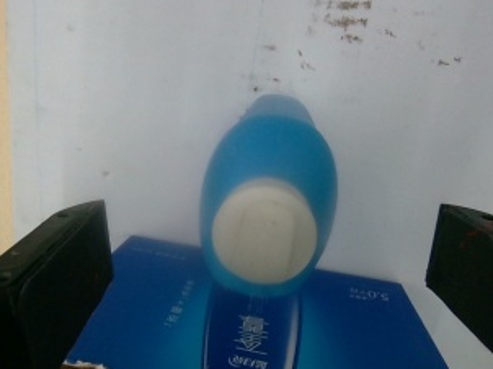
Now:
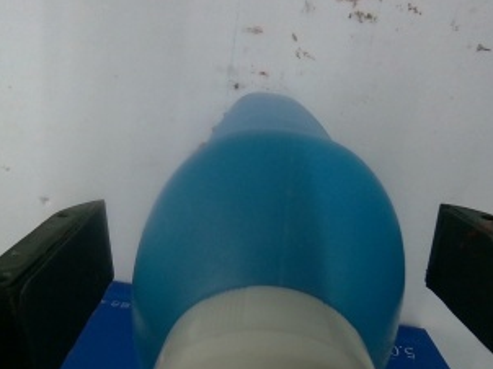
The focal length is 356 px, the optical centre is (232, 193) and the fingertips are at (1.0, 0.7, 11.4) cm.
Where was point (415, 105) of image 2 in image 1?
[392, 105]
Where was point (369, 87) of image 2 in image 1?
[357, 91]
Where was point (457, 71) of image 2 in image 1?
[424, 79]
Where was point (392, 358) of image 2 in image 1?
[369, 299]
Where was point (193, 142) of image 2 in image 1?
[222, 131]
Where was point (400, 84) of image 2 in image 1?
[380, 89]
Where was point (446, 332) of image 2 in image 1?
[419, 289]
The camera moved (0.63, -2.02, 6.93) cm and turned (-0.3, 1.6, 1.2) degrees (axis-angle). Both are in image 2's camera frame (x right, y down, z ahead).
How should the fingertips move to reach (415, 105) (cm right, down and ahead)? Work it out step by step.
Same point in image 1: (392, 105)
Lens distortion: small
With the camera's turn undone = (392, 105) rotated by (0.3, -1.6, -1.2) degrees = (379, 101)
Parallax in x = 379 - 415 = -36 px
Pixels from centre = 379 - 232 = 147 px
Depth = (focal length · move right - pixels from centre · move ahead) / parallax = (356 · 0.63 - 147 · 6.93) / (-36) = (224.28 - 1018.71) / (-36) = -794.43 / (-36) = 22.1 cm
Right of the camera = (x - centre x) · depth / focal length = (415 - 232) · 22.1 / 356 = 11.4 cm
Down from the camera = (y - centre y) · depth / focal length = (105 - 193) · 22.1 / 356 = -5.5 cm
From the fingertips = (right, down, depth) - fingertips = (11.4, -5.5, 22.1) - (1.0, 0.7, 11.4) = (10.4, -6.2, 10.7) cm
Would closing now pinch that exact spot? no
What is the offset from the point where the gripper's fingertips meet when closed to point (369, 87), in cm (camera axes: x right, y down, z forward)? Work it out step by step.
Same point in image 1: (357, 91)
Lens distortion: small
With the camera's turn undone = (357, 91) rotated by (0.3, -1.6, -1.2) degrees = (344, 87)
Parallax in x = 344 - 369 = -25 px
Pixels from centre = 344 - 232 = 112 px
Depth = (focal length · move right - pixels from centre · move ahead) / parallax = (356 · 0.63 - 112 · 6.93) / (-25) = (224.28 - 776.16) / (-25) = -551.88 / (-25) = 22.1 cm
Right of the camera = (x - centre x) · depth / focal length = (369 - 232) · 22.1 / 356 = 8.5 cm
Down from the camera = (y - centre y) · depth / focal length = (87 - 193) · 22.1 / 356 = -6.6 cm
From the fingertips = (right, down, depth) - fingertips = (8.5, -6.6, 22.1) - (1.0, 0.7, 11.4) = (7.5, -7.3, 10.7) cm
Would closing now pinch that exact spot? no
